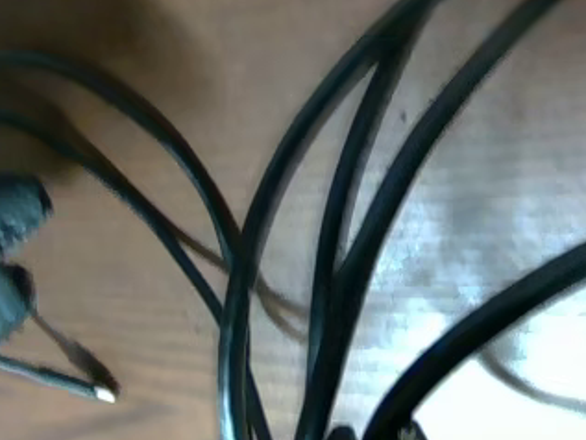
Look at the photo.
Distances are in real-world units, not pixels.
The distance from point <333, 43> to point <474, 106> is 43 millimetres.
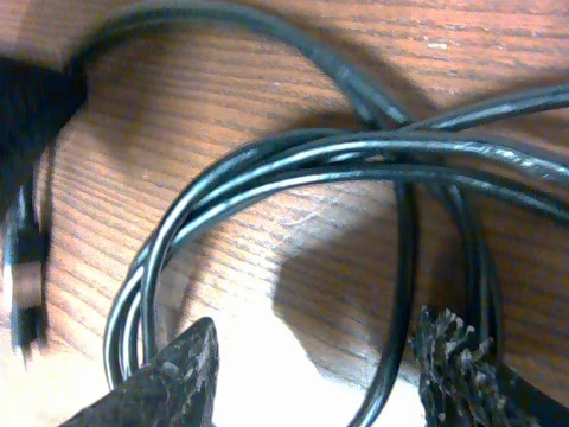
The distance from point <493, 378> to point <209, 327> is 59 millimetres.
